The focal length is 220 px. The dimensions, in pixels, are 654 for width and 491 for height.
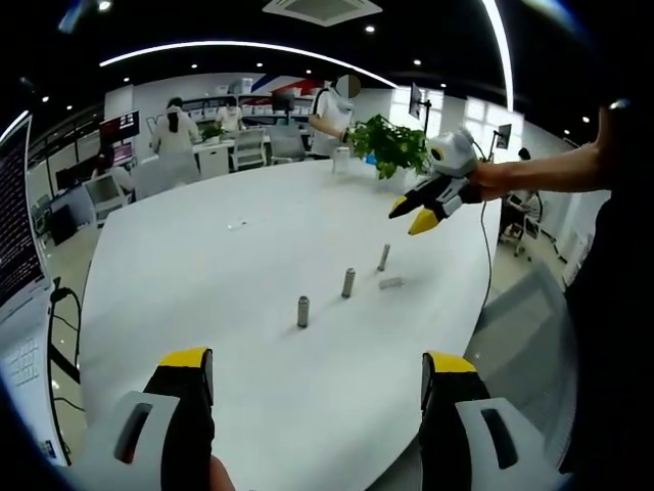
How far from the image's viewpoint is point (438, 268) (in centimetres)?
45.5

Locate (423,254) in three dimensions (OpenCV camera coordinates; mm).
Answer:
(254, -3, 500)

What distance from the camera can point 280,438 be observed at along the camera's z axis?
0.568 ft

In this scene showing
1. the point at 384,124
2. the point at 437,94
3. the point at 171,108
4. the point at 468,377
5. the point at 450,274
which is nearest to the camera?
the point at 468,377

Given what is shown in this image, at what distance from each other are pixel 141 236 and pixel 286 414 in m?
0.625

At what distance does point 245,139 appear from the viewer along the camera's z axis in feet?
8.587

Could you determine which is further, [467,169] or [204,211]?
[204,211]

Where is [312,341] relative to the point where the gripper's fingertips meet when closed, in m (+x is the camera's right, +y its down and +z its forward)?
(-0.017, 0.063, 0.175)

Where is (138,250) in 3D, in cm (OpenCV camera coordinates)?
(-49.4, -1.4, 42.8)

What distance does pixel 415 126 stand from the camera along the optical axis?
15.182ft

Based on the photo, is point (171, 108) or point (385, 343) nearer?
point (385, 343)

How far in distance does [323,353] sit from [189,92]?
612.6 cm

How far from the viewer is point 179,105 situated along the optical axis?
5.112 ft

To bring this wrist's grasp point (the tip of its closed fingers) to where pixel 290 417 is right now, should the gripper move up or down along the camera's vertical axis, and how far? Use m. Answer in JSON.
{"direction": "down", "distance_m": 0.128}

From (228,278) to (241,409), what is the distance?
246 mm

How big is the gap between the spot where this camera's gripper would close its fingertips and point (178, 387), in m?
0.083

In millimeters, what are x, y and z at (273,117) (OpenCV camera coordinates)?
(-1314, -3740, 4892)

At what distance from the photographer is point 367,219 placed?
2.092 feet

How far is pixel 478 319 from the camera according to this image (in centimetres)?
34.6

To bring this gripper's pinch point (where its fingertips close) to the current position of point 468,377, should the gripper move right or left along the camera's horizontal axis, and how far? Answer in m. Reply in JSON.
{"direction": "right", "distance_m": 0.063}

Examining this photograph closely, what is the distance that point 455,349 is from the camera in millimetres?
276

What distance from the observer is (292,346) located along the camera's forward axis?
28.1 centimetres

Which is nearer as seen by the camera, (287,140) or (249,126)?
(287,140)

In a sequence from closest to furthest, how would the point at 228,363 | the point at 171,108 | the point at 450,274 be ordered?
the point at 228,363 → the point at 450,274 → the point at 171,108

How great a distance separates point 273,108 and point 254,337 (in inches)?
173.84

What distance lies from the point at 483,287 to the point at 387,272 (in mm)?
251

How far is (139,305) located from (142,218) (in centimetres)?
48.3
